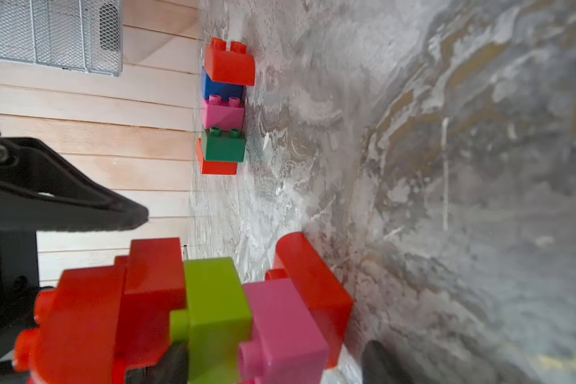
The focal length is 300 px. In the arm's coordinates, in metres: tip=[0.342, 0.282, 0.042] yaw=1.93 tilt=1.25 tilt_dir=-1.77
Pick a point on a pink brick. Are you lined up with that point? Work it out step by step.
Pink brick: at (283, 351)
Where the gripper would land if lowered straight down: (280, 360)
Offset right in the picture: about 0.009 m
Offset up in the picture: about 0.006 m
Picture right, in the arm's axes = (cos(yaw), sin(yaw)) = (cos(1.93), sin(1.93)) = (-0.352, 0.936)
Picture up, in the arm's axes = (-sin(yaw), cos(yaw)) = (-0.936, -0.352)
Move = offset right * picture right + offset up * picture up = 0.009 * (-0.352, 0.936) + 0.006 * (-0.936, -0.352) = (-0.009, 0.006) m
Target = tip + move = (0.342, 0.282) + (-0.009, 0.006) = (0.333, 0.288) m
Length of the move = sqrt((-0.009)^2 + 0.006^2) = 0.011 m
Lined up (within 0.02 m)? 0.011 < 0.02, so yes
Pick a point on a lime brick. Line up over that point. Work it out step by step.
Lime brick: at (218, 319)
Where the gripper would land if lowered straight down: (280, 360)
Offset right in the picture: about -0.003 m
Offset up in the picture: about 0.013 m
Picture right, in the arm's axes = (cos(yaw), sin(yaw)) = (cos(1.93), sin(1.93)) = (-0.352, 0.936)
Picture up, in the arm's axes = (-sin(yaw), cos(yaw)) = (-0.936, -0.352)
Move = offset right * picture right + offset up * picture up = -0.003 * (-0.352, 0.936) + 0.013 * (-0.936, -0.352) = (-0.011, -0.007) m
Target = tip + move = (0.342, 0.282) + (-0.011, -0.007) = (0.331, 0.275) m
Length of the move = sqrt((-0.011)^2 + (-0.007)^2) = 0.013 m
Already lined up (within 0.02 m)? 0.013 < 0.02, so yes
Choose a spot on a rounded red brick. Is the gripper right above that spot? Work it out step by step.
Rounded red brick: at (73, 342)
Where the gripper would land if lowered straight down: (280, 360)
Offset right in the picture: about -0.009 m
Offset up in the picture: about 0.009 m
Picture right, in the arm's axes = (cos(yaw), sin(yaw)) = (cos(1.93), sin(1.93)) = (-0.352, 0.936)
Picture up, in the arm's axes = (-sin(yaw), cos(yaw)) = (-0.936, -0.352)
Move = offset right * picture right + offset up * picture up = -0.009 * (-0.352, 0.936) + 0.009 * (-0.936, -0.352) = (-0.005, -0.012) m
Target = tip + move = (0.342, 0.282) + (-0.005, -0.012) = (0.337, 0.270) m
Length of the move = sqrt((-0.005)^2 + (-0.012)^2) = 0.013 m
Lined up (within 0.02 m)? 0.013 < 0.02, so yes
